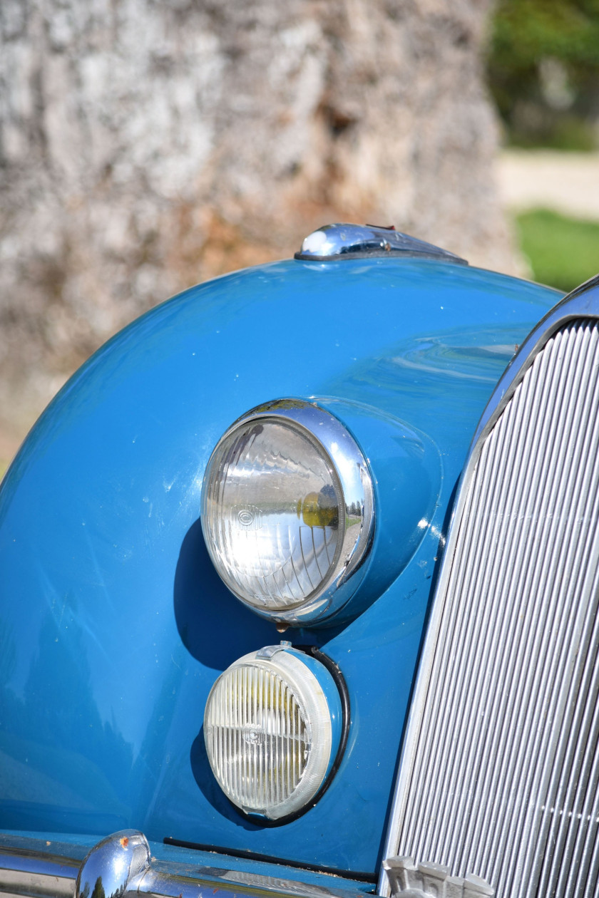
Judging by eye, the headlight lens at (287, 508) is one hundred thirty-one centimetres from the camera.
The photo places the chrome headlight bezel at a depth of one hundred thirty-one centimetres.
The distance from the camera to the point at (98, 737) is one hundred forty centimetres.
